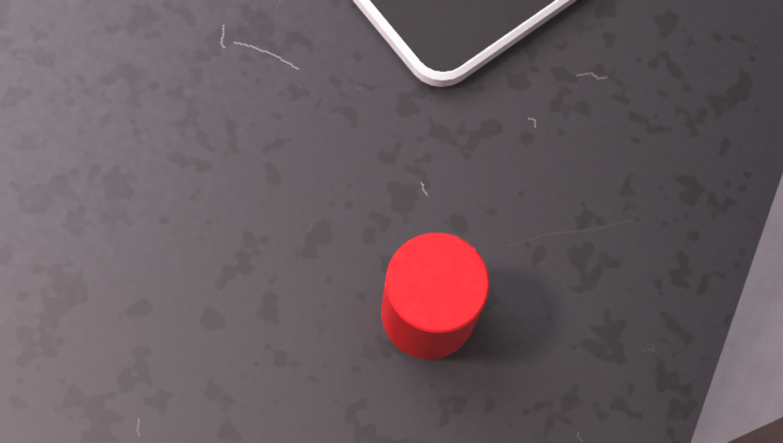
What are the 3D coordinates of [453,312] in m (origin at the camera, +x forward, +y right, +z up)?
(0.336, 0.017, -0.024)

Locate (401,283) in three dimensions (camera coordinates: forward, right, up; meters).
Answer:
(0.338, 0.003, -0.017)

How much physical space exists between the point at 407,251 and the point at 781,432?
0.348 ft

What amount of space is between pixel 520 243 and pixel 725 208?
0.211 ft

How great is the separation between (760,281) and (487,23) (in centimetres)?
11.4

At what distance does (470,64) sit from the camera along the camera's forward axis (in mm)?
389

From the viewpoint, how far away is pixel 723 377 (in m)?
0.357

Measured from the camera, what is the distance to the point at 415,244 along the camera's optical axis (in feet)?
1.119

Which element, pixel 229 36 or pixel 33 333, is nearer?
pixel 33 333

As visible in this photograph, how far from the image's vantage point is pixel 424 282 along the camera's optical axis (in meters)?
0.338

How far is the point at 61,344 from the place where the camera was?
36.5cm

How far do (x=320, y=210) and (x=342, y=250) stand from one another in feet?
0.046

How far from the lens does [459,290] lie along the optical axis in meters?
0.338

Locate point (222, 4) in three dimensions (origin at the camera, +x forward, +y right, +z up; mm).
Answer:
(400, -53, 69)

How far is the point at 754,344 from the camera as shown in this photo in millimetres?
336

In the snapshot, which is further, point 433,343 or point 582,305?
point 582,305

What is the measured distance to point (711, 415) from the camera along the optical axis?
1.157 ft

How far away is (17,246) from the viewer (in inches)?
14.70

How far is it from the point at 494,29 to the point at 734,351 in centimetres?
12.1

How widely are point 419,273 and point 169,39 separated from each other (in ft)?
0.391

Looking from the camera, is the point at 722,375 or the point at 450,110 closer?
the point at 722,375
